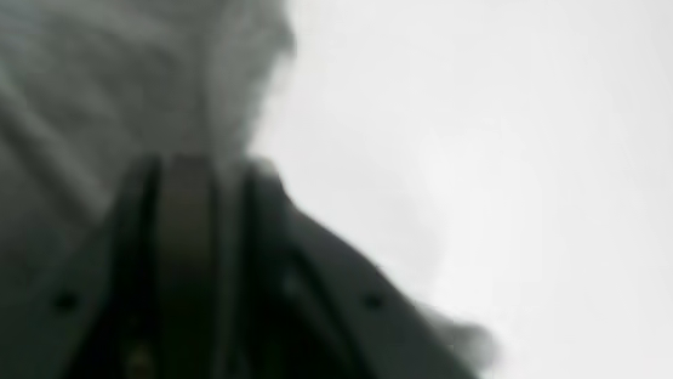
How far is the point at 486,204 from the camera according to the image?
24.8 cm

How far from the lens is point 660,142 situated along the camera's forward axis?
0.293 m

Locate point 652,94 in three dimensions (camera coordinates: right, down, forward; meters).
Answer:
(0.121, -0.036, 0.288)

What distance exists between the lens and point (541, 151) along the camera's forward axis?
0.848ft

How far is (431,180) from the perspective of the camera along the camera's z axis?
235 millimetres

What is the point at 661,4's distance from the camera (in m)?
0.286

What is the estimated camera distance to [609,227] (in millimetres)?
282

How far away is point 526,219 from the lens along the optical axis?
0.259 m

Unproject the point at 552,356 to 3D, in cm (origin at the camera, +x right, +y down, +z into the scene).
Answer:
(8.2, 6.6, 27.3)

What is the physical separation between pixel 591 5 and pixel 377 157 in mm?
104

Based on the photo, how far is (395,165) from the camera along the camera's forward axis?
226 mm

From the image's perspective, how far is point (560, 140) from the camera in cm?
26.3

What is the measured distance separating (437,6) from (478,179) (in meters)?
0.060

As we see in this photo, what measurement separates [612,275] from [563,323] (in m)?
0.030

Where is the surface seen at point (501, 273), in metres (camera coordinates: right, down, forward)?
(0.059, 0.031, 0.255)
